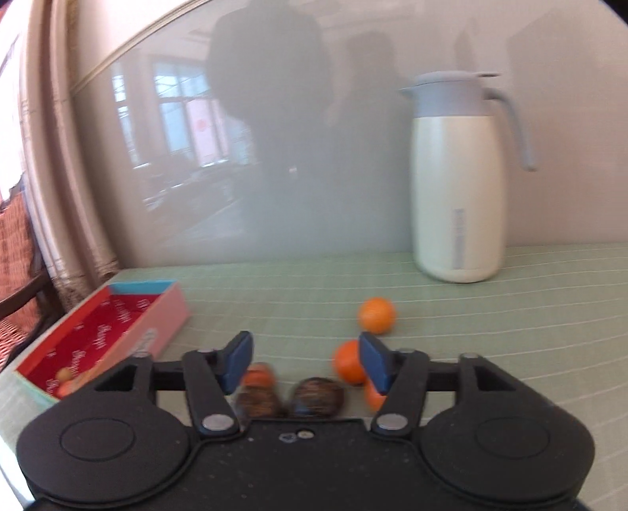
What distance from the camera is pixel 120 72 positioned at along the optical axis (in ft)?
1.585

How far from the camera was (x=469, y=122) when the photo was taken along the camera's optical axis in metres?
0.283

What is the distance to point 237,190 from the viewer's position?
0.532m

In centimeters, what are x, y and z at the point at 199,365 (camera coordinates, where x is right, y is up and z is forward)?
(-3.5, -3.3, 8.1)

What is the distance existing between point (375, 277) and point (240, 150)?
322 millimetres

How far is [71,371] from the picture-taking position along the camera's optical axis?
29.0cm

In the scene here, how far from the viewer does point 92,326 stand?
1.208ft

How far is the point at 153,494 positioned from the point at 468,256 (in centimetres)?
37.5

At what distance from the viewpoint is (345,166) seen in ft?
1.523

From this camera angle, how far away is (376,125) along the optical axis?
0.424 meters

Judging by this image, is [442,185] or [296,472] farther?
[442,185]

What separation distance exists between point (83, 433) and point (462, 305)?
1.177 feet

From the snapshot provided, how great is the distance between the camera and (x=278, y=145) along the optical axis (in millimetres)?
479

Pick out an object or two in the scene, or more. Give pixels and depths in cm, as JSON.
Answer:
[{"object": "cream thermos jug", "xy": [459, 177], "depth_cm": 30.7}, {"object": "dark fruit", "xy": [319, 396], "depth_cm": 21.1}, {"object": "box", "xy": [154, 320], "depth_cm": 32.1}]

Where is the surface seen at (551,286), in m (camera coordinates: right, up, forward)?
(0.315, -0.037, 0.296)

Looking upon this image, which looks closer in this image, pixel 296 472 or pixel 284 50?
pixel 296 472

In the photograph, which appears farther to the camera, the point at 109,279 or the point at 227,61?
the point at 109,279

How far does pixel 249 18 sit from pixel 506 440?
0.593 m
